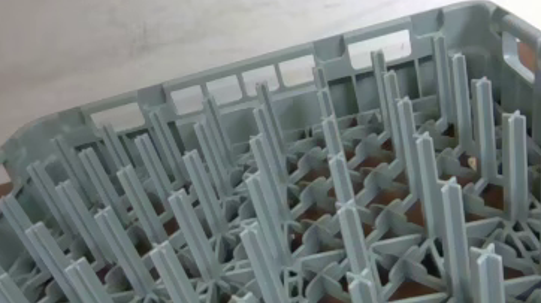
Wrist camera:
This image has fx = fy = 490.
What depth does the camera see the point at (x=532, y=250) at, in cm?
I'd estimate 29.4 cm.
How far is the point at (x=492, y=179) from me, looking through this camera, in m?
Somewhere near 0.362 m.
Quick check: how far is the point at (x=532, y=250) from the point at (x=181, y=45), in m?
That's roughly 0.450 m.
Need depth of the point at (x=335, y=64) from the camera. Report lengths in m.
The point at (x=335, y=64) sits about 0.496 m away.
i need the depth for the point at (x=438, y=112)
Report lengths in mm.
Around 474 mm.
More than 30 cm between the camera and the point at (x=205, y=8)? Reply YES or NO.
YES
